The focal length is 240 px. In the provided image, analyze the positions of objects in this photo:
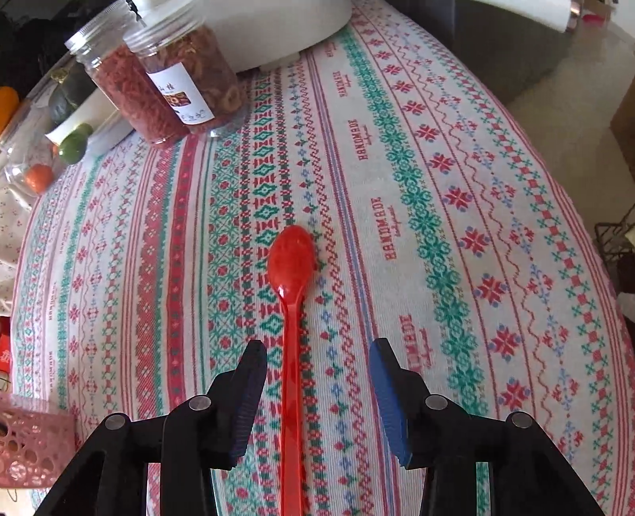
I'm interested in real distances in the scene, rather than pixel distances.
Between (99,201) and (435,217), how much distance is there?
30.3 centimetres

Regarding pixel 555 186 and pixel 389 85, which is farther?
pixel 389 85

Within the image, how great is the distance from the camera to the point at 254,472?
0.414 ft

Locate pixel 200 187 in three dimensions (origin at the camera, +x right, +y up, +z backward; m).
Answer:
(-0.090, 0.060, -0.204)

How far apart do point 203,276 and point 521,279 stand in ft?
0.619

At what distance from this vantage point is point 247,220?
18.4 centimetres

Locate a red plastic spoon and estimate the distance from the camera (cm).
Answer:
(291, 261), 15.6 cm

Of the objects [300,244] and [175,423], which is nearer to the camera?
[175,423]

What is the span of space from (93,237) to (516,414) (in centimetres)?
32.1

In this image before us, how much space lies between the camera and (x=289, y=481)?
121 mm

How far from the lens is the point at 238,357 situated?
0.152m

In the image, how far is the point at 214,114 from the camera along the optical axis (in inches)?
7.70

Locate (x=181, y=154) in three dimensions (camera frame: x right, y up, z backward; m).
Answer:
(-0.122, 0.100, -0.225)

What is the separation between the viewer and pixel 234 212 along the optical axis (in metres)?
0.188

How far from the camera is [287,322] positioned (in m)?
0.151

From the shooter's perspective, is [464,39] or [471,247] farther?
[464,39]

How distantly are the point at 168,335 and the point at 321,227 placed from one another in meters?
0.119

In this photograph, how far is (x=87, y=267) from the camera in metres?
0.206

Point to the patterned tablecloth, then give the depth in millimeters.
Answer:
(436,198), 161 millimeters

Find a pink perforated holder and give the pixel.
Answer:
(31,448)
